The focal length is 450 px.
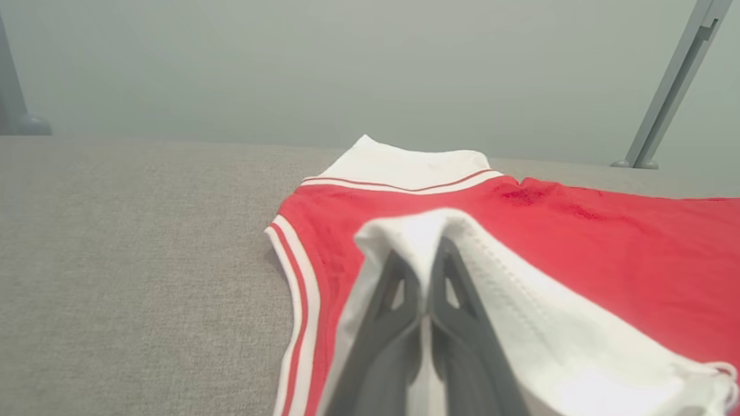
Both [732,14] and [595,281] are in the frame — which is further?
[732,14]

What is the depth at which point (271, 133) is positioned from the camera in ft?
2.358

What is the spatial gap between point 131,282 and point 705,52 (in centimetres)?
84.3

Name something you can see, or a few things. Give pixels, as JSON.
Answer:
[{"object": "sleeve", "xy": [577, 362]}]

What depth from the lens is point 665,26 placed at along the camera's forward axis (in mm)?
639

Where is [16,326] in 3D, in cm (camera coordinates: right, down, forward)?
(-15.5, 5.3, 21.0)

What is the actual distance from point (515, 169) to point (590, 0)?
381mm

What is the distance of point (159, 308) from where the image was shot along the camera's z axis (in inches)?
8.80

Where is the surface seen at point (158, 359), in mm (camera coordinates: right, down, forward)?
(-90, 65, 200)

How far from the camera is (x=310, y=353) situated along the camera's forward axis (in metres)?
0.207

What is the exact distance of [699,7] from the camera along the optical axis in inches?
24.37

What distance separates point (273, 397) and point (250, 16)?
56.1 centimetres

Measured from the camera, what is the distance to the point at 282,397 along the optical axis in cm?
18.8

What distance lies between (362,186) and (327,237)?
0.073m

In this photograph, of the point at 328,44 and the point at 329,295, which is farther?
the point at 328,44

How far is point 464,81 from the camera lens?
26.98 inches

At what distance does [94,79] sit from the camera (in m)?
0.665

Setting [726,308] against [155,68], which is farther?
[155,68]
